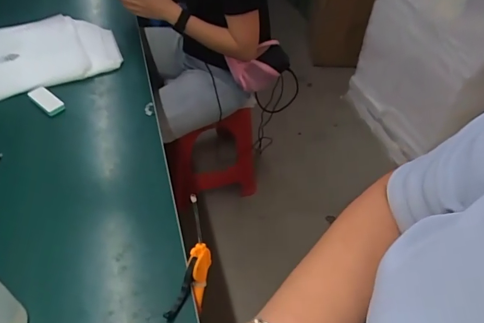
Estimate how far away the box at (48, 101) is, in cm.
95.7
